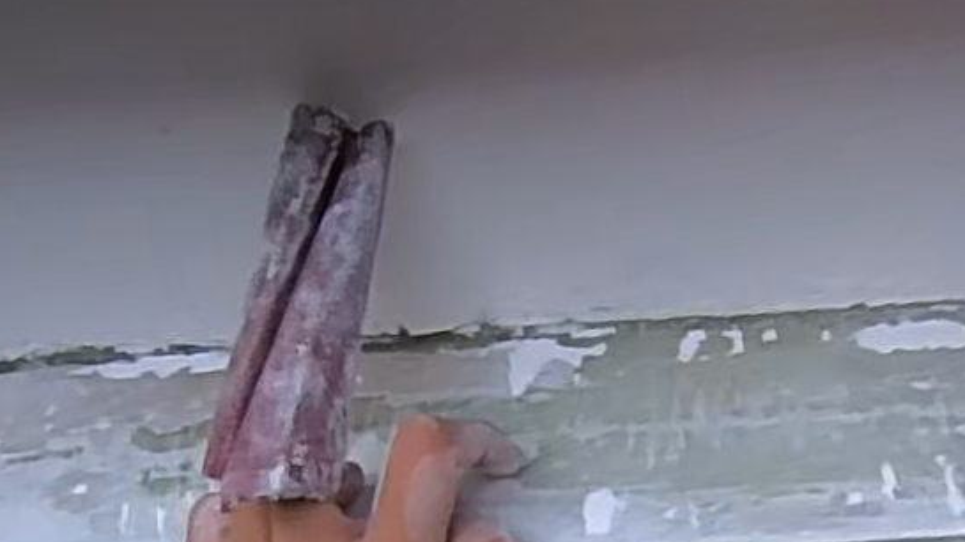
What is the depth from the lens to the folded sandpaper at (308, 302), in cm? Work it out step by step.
Opposite edges: (339, 114), (252, 501)
True size across the view ≈ 10.0 cm
Apparent size = √((339 − 252)² + (501 − 114)²) = 397 px
Focal length ≈ 1120 px
Depth = focal length × true size ÷ apparent size = 1120 × 10.0 ÷ 397 = 28.2 cm
